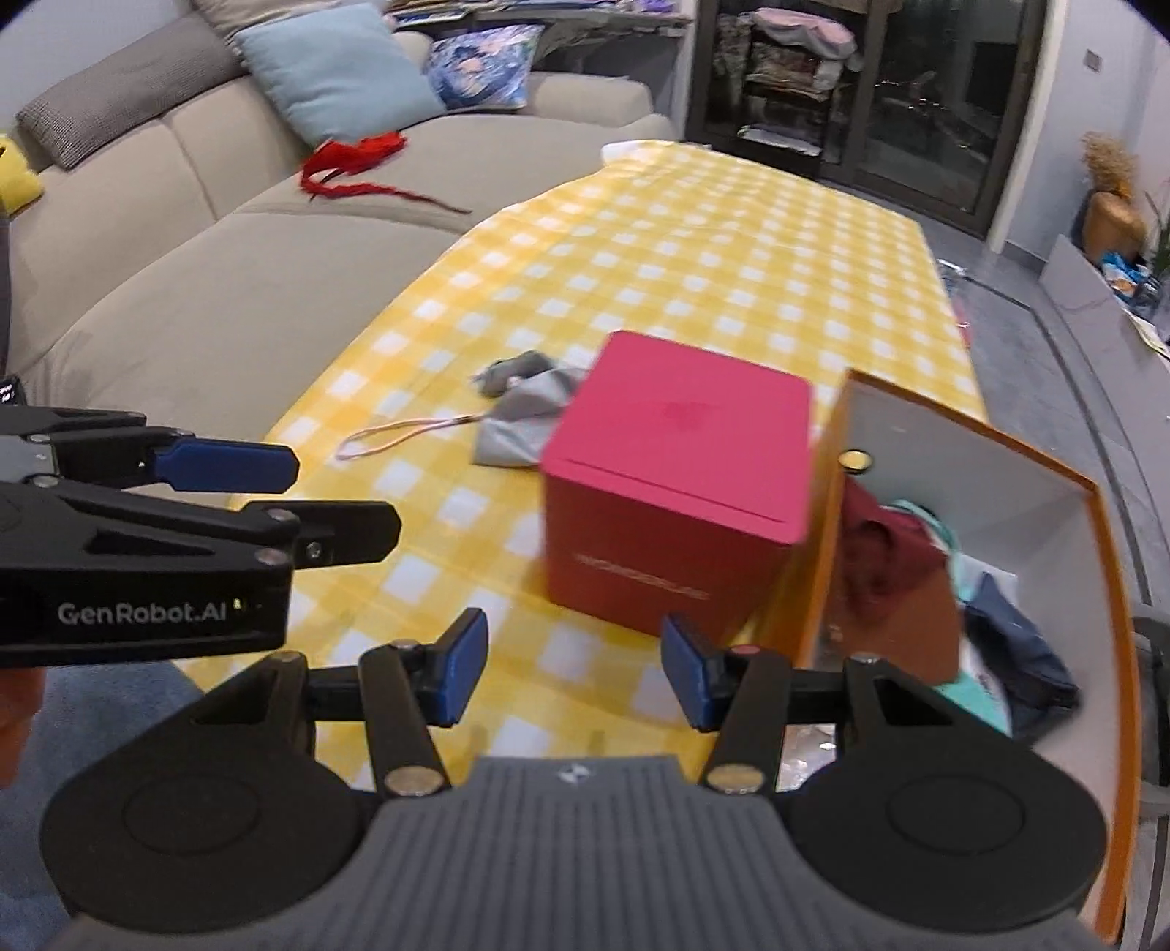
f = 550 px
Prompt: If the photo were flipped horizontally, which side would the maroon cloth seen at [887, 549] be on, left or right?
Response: left

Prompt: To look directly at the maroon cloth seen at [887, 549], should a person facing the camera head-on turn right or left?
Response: left

